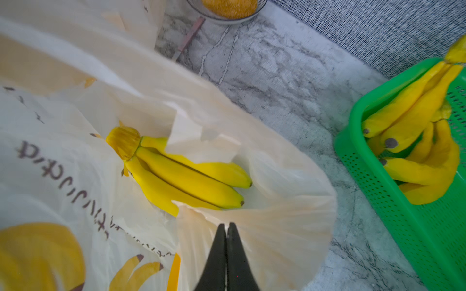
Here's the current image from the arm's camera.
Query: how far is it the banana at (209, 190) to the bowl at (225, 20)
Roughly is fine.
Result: approximately 37 centimeters
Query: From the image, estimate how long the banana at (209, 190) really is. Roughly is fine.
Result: approximately 16 centimeters
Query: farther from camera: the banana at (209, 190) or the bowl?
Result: the bowl
